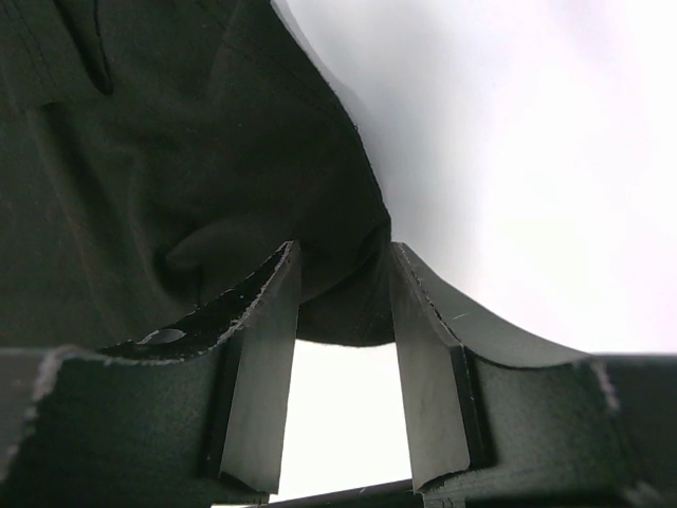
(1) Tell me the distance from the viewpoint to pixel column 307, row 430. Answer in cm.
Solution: 21.6
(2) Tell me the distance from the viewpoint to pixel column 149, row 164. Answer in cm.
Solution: 18.5
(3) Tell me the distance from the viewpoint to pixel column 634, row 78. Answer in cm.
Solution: 12.6
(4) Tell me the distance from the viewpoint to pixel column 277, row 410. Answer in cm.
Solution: 11.4
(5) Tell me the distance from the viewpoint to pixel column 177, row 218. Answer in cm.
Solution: 18.9
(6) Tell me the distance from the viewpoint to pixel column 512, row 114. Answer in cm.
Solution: 14.0
